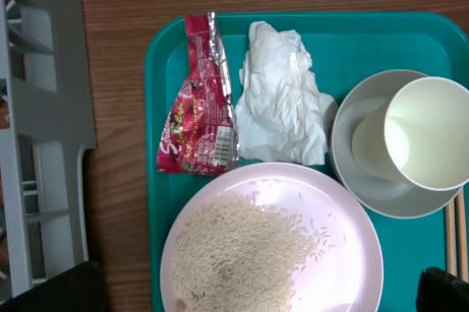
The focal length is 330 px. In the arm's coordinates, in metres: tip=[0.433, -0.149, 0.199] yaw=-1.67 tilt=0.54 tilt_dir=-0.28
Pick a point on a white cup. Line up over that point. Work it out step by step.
White cup: at (436, 132)
Where the gripper would land: (237, 219)
Error right in the picture ≈ 0.154 m
Error up in the picture ≈ 0.072 m
Picture right, in the arm's axes = (cos(yaw), sin(yaw)) = (cos(-1.67), sin(-1.67)) = (-0.099, -0.995)
Picture up, in the arm's axes = (-sin(yaw), cos(yaw)) = (0.995, -0.099)
Move = error right × picture right + error up × picture up = 0.154 × (-0.099, -0.995) + 0.072 × (0.995, -0.099) = (0.056, -0.160) m
Goal = tip + move = (0.433, -0.149) + (0.056, -0.160) = (0.489, -0.309) m
Length of the move = √(0.056² + (-0.160)²) = 0.170 m
Lined up before the move (within 0.02 m)? 0.170 ≥ 0.02, so no
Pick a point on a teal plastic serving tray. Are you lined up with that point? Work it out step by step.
Teal plastic serving tray: at (162, 213)
Where the gripper would land: (237, 219)
Error right in the picture ≈ -0.064 m
Error up in the picture ≈ 0.004 m
Picture right, in the arm's axes = (cos(yaw), sin(yaw)) = (cos(-1.67), sin(-1.67)) = (-0.099, -0.995)
Picture up, in the arm's axes = (-sin(yaw), cos(yaw)) = (0.995, -0.099)
Move = error right × picture right + error up × picture up = -0.064 × (-0.099, -0.995) + 0.004 × (0.995, -0.099) = (0.010, 0.063) m
Goal = tip + move = (0.433, -0.149) + (0.010, 0.063) = (0.443, -0.086) m
Length of the move = √(0.010² + 0.063²) = 0.064 m
Lined up (within 0.02 m)? 0.064 ≥ 0.02, so no
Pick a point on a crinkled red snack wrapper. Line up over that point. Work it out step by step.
Crinkled red snack wrapper: at (195, 107)
Where the gripper would land: (237, 219)
Error right in the picture ≈ -0.038 m
Error up in the picture ≈ 0.097 m
Picture right, in the arm's axes = (cos(yaw), sin(yaw)) = (cos(-1.67), sin(-1.67)) = (-0.099, -0.995)
Picture up, in the arm's axes = (-sin(yaw), cos(yaw)) = (0.995, -0.099)
Move = error right × picture right + error up × picture up = -0.038 × (-0.099, -0.995) + 0.097 × (0.995, -0.099) = (0.100, 0.028) m
Goal = tip + move = (0.433, -0.149) + (0.100, 0.028) = (0.533, -0.121) m
Length of the move = √(0.100² + 0.028²) = 0.104 m
Lined up before the move (within 0.02 m)? 0.104 ≥ 0.02, so no
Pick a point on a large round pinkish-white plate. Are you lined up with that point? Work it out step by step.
Large round pinkish-white plate: at (343, 285)
Where the gripper would land: (237, 219)
Error right in the picture ≈ 0.095 m
Error up in the picture ≈ -0.059 m
Picture right, in the arm's axes = (cos(yaw), sin(yaw)) = (cos(-1.67), sin(-1.67)) = (-0.099, -0.995)
Picture up, in the arm's axes = (-sin(yaw), cos(yaw)) = (0.995, -0.099)
Move = error right × picture right + error up × picture up = 0.095 × (-0.099, -0.995) + (-0.059) × (0.995, -0.099) = (-0.068, -0.089) m
Goal = tip + move = (0.433, -0.149) + (-0.068, -0.089) = (0.365, -0.238) m
Length of the move = √((-0.068)² + (-0.089)²) = 0.112 m
Lined up (within 0.02 m)? 0.112 ≥ 0.02, so no
